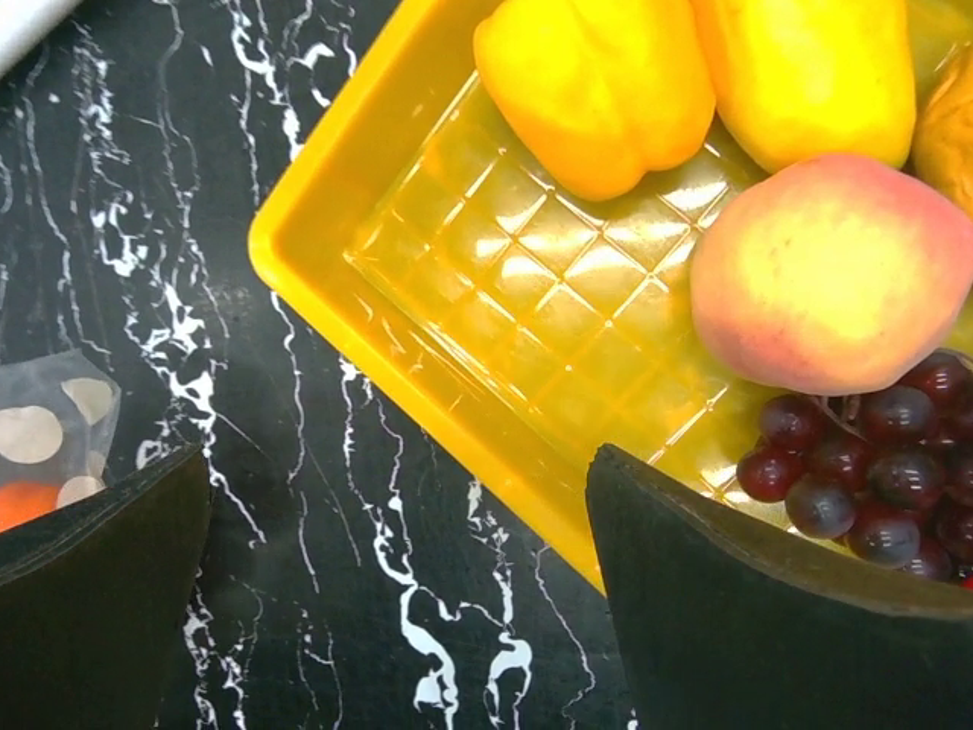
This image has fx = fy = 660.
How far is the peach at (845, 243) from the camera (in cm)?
18.7
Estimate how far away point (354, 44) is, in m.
0.309
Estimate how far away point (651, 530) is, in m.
0.108
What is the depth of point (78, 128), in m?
0.364
